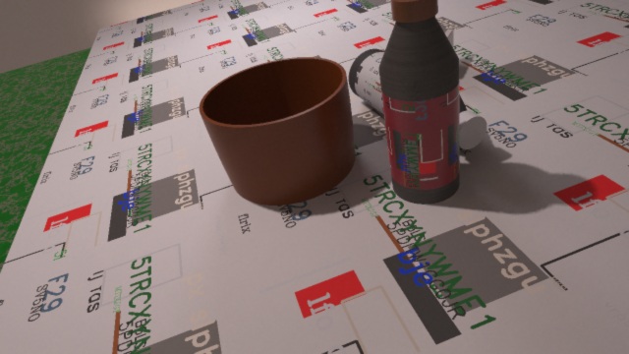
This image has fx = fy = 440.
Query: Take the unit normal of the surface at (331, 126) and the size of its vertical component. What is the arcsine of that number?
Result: Approximately 2°
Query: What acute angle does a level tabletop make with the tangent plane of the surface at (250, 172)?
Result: Approximately 87°
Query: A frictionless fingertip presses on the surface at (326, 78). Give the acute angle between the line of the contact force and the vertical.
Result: Approximately 89°
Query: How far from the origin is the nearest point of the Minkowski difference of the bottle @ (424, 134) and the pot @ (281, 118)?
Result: Approximately 39 millimeters
